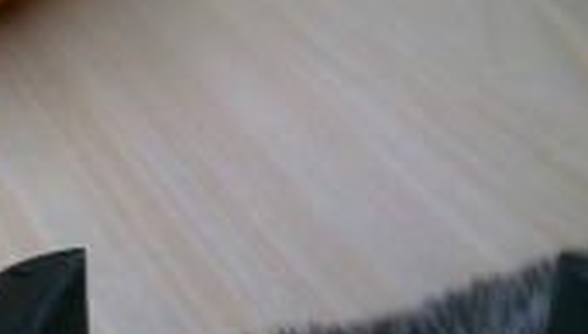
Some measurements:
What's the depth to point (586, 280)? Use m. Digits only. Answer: 0.088
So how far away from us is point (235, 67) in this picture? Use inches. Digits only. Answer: 8.2
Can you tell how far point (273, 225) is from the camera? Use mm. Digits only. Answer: 176
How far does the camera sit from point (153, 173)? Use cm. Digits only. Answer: 18.4
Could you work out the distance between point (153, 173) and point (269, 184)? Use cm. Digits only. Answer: 2.9
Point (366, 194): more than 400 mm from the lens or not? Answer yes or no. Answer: No
